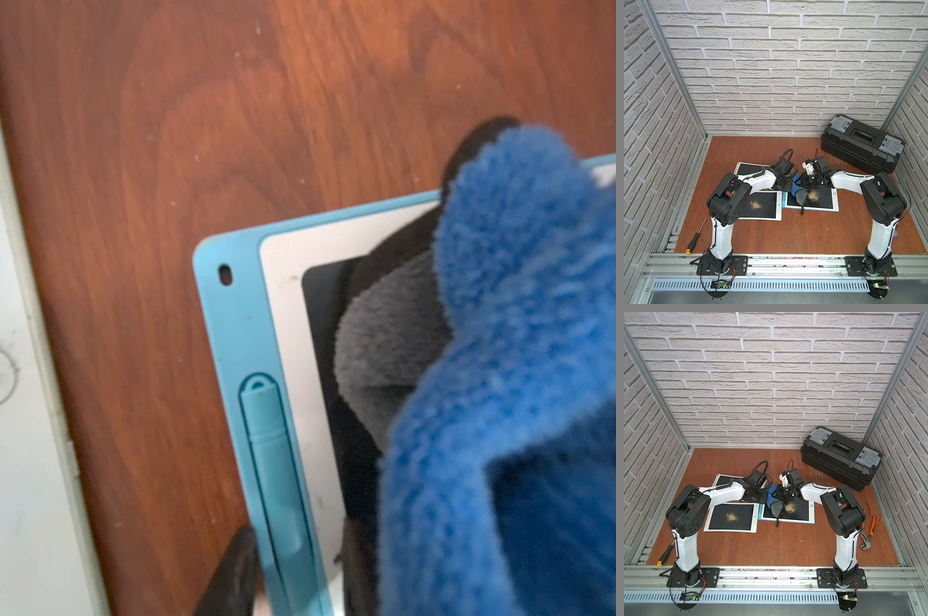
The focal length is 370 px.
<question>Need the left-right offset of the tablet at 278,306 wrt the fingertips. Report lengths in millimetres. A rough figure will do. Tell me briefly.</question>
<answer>For the tablet at 278,306: 6 mm left.</answer>
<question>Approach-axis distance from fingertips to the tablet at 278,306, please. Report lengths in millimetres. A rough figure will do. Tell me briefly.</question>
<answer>About 23 mm, forward only.</answer>
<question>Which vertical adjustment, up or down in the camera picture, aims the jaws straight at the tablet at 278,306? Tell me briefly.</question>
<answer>Up, toward the tablet at 278,306.</answer>
